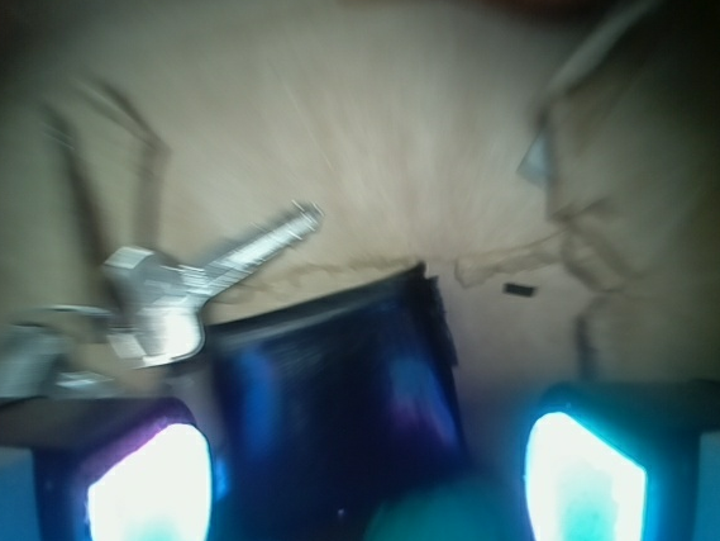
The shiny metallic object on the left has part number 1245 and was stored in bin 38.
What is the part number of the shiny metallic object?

1245

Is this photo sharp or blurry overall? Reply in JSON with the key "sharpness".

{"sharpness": "blurry"}

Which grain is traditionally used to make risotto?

Rice, such as arborio

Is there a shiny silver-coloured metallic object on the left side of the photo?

Yes, there is.

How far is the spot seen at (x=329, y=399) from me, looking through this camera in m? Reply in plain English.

It's about 0.102 m away.

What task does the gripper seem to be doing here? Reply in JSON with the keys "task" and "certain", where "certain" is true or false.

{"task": "moving over a cluttered surface, perhaps to reach for an object", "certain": false}

